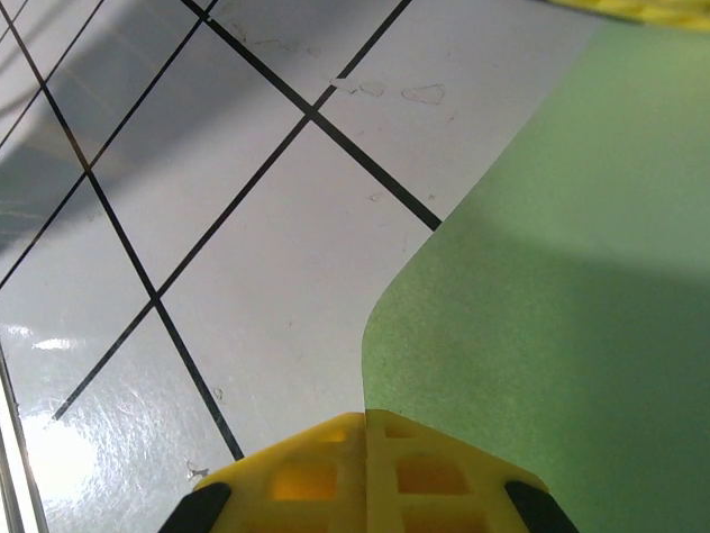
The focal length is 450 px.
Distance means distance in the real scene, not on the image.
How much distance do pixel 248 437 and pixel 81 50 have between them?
0.262 meters

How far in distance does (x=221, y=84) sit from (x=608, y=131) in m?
0.158

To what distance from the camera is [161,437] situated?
166mm

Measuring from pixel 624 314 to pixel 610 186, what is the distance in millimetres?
34

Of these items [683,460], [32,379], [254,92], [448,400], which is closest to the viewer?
[683,460]

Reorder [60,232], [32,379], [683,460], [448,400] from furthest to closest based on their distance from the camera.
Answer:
[60,232] → [32,379] → [448,400] → [683,460]

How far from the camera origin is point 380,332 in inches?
5.31

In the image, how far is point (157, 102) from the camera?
21.9 centimetres

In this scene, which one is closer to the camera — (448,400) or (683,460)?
(683,460)

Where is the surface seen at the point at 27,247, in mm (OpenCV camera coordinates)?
(-182, -10, 244)

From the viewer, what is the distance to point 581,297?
11.2 cm

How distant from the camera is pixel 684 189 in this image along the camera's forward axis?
0.107m

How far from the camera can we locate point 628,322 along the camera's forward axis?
0.106m

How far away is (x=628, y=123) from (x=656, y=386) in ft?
0.222

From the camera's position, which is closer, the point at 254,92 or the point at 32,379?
the point at 254,92

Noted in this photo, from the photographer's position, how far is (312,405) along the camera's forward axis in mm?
140

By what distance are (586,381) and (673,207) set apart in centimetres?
4.8

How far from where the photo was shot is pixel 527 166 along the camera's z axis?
0.416 feet

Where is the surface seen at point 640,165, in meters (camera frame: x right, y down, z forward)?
(0.073, -0.026, 0.113)

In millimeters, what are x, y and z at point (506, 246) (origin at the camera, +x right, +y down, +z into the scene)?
(42, -5, 124)

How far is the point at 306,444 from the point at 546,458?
0.065 meters

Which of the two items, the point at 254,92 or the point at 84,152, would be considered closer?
the point at 254,92

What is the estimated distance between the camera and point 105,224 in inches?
8.48
